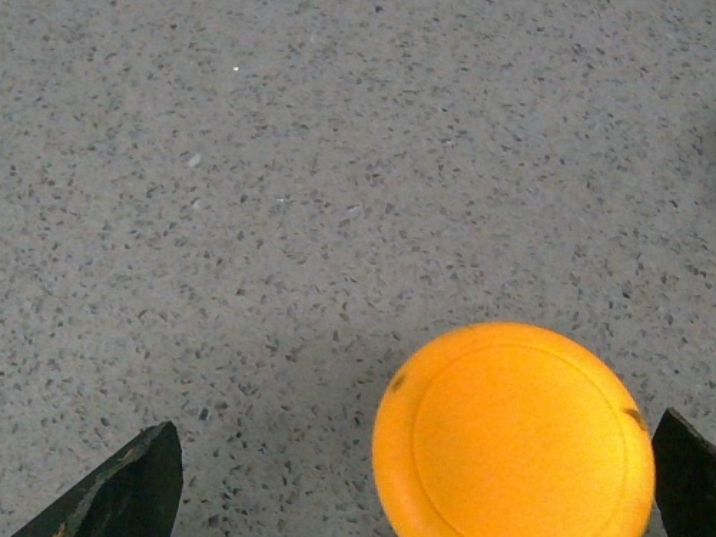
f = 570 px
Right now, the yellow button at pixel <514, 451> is 0.029 m from the gripper tips.
